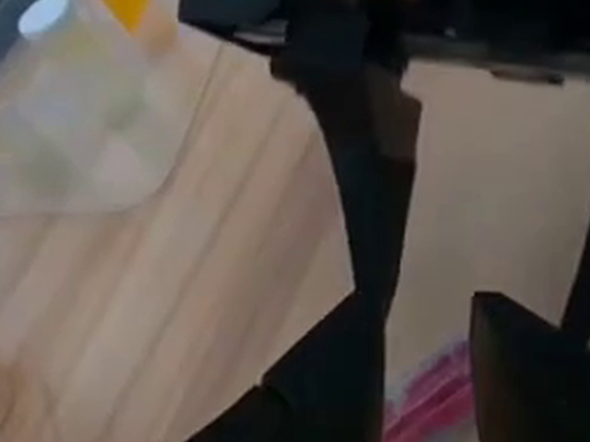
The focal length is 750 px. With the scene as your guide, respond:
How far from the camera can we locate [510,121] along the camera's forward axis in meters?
0.292

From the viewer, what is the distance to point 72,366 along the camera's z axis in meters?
0.313

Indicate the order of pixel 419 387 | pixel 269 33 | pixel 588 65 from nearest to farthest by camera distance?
pixel 588 65 < pixel 269 33 < pixel 419 387

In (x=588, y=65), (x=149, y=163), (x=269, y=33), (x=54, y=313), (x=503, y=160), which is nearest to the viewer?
(x=588, y=65)

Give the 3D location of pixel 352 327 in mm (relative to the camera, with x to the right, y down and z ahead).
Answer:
(7, 13, 91)

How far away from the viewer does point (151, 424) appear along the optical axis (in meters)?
0.281

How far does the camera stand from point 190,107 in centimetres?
37.8

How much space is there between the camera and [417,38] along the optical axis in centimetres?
19.7

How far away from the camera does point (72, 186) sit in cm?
37.2

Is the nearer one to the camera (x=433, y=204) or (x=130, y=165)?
(x=433, y=204)

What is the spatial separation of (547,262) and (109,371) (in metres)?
0.173

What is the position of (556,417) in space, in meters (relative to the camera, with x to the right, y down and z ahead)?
(0.025, 0.019, 0.070)

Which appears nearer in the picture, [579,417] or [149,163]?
[579,417]

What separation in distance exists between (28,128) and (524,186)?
0.697ft

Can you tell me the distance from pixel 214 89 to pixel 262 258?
11.4cm

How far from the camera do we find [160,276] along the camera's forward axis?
32.2 centimetres

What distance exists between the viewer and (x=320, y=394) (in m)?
0.073

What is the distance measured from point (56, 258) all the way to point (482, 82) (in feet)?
0.678

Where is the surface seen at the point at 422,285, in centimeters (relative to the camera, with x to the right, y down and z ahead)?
(4.6, 2.3, 26.7)

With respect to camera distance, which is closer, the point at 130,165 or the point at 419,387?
the point at 419,387

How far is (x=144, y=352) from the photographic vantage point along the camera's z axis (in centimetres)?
30.2

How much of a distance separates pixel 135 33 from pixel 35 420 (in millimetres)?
200

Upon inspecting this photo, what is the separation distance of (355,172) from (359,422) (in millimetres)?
139
